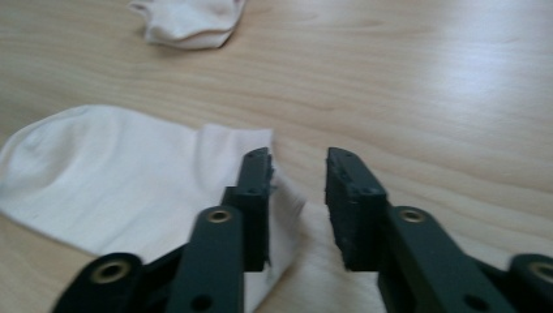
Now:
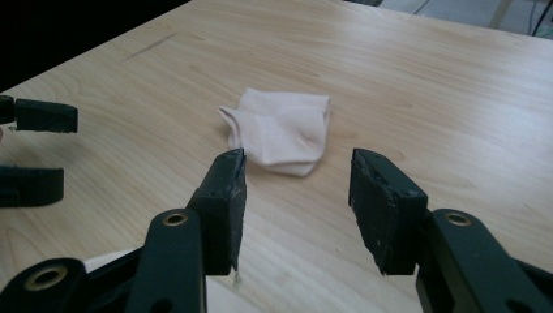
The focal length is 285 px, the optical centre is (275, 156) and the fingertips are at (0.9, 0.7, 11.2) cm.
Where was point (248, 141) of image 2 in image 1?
[159, 22]
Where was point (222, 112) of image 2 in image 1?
[133, 8]
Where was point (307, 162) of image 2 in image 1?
[220, 31]
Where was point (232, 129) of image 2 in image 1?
[144, 18]
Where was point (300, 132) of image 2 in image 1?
[211, 7]
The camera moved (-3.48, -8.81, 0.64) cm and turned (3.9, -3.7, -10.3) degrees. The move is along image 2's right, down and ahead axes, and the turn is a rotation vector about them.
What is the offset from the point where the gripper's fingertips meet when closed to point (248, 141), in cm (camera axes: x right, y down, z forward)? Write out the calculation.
In image 1: (159, 22)
Lens distortion: small
Corrected for the turn = (159, 22) rotated by (-3.9, 3.7, 10.3) degrees = (206, 32)
Shift in y = 32 − 141 = -109 px
Pixels from centre = 32 − 156 = -124 px
Depth = (focal length × move down − pixels from centre × move ahead) ÷ shift = (285 × (-8.81) − (-124) × 0.64) ÷ (-109) = (-2510.85 − (-79.36)) ÷ (-109) = -2431.49 ÷ (-109) = 22.3 cm
Right of the camera = (x − centre x) × depth ÷ focal length = (248 − 275) × 22.3 ÷ 285 = -2.1 cm
Down from the camera = (y − centre y) × depth ÷ focal length = (141 − 156) × 22.3 ÷ 285 = -1.2 cm
Offset = (right, down, depth) − fingertips = (-2.1, -1.2, 22.3) − (0.9, 0.7, 11.2) = (-3.0, -1.9, 11.1) cm
Is that point where the fingertips would close? no
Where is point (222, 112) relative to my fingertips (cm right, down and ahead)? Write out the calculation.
In image 1: (133, 8)
Lens distortion: small
Corrected for the turn = (133, 8) rotated by (-3.9, 3.7, 10.3) degrees = (185, 15)
Shift in y = 15 − 112 = -97 px
Pixels from centre = 15 − 156 = -141 px
Depth = (focal length × move down − pixels from centre × move ahead) ÷ shift = (285 × (-8.81) − (-141) × 0.64) ÷ (-97) = (-2510.85 − (-90.24)) ÷ (-97) = -2420.61 ÷ (-97) = 25.0 cm
Right of the camera = (x − centre x) × depth ÷ focal length = (222 − 275) × 25.0 ÷ 285 = -4.6 cm
Down from the camera = (y − centre y) × depth ÷ focal length = (112 − 156) × 25.0 ÷ 285 = -3.9 cm
Offset = (right, down, depth) − fingertips = (-4.6, -3.9, 25.0) − (0.9, 0.7, 11.2) = (-5.5, -4.6, 13.8) cm
Is that point where the fingertips would close? no
